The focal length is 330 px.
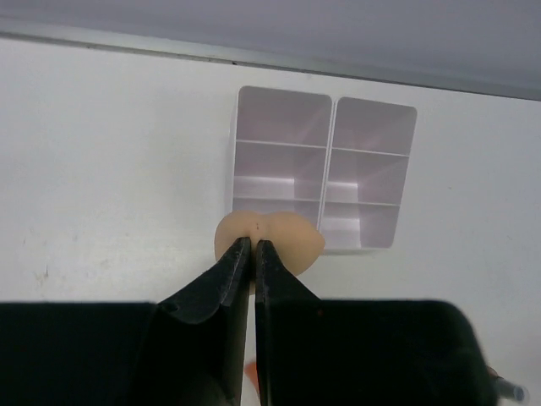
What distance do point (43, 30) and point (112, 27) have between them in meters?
0.08

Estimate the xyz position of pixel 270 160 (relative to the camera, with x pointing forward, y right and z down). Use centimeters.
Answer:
(37.0, 0.4, -5.4)

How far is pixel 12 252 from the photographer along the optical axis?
0.35 meters

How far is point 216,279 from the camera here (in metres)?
0.10

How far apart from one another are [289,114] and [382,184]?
0.474ft

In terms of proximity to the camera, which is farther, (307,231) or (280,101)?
(280,101)

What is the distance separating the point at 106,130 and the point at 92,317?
1.394ft

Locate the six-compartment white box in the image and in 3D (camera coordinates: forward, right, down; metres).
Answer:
[329,152], at (0.334, 0.063, -0.056)

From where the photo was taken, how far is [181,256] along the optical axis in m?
0.39

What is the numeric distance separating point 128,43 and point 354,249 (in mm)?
409

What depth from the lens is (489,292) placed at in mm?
473

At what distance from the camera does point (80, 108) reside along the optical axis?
40.2 cm

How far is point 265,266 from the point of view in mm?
107

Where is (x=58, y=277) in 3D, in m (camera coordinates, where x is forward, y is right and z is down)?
(0.360, -0.229, 0.076)

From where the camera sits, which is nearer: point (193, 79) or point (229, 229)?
point (229, 229)

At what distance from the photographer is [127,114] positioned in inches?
16.25

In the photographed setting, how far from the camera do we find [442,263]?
1.528 feet

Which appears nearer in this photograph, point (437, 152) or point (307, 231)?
point (307, 231)
